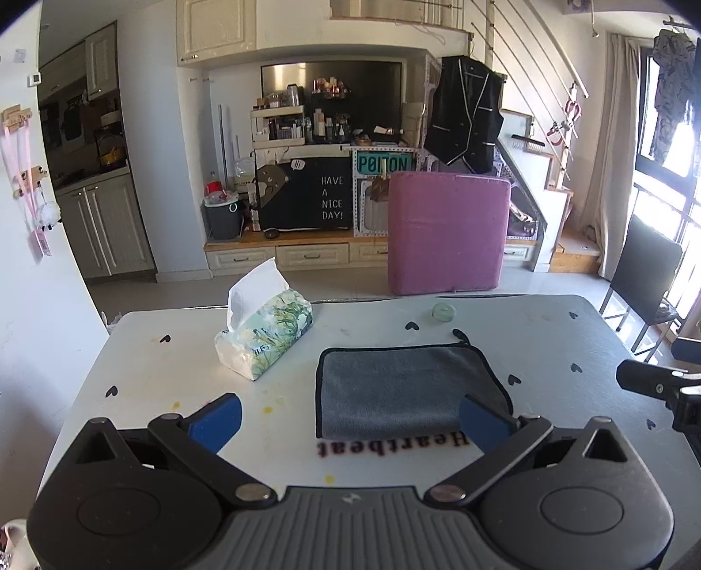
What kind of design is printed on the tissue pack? It has a floral design with green leaves and pale flowers.
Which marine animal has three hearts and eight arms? The octopus
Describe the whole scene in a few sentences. A black gripper with blue pads reaches over a pale table that holds a tissue pack and a folded grey cloth with dark edging. Behind the table are a pink chair back, a wall unit with a dark screen and cluttered shelves, and a staircase with a metal railing. A kitchen area is on the left, and a bright window with a curtain and a dark chair is on the right.
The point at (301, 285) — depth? 6.8 feet.
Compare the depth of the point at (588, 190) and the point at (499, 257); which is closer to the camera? The point at (499, 257).
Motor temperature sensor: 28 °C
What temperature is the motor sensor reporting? 28 °C
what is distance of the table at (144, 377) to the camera 1.7 feet.
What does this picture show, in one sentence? It shows a robot gripper above a light-coloured table in a lived-in home, with a staircase and a wall unit in the background.
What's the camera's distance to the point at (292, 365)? 1.8 feet.
